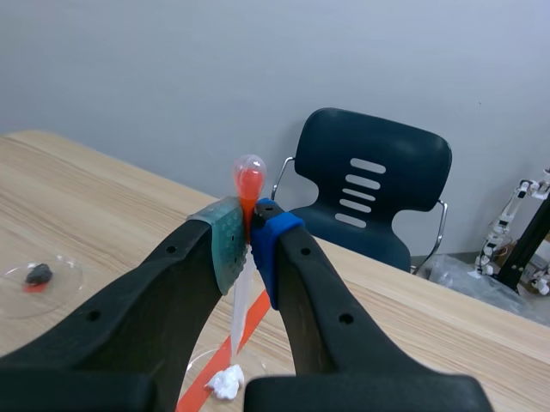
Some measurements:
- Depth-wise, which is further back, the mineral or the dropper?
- The mineral
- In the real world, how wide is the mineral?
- 32 mm
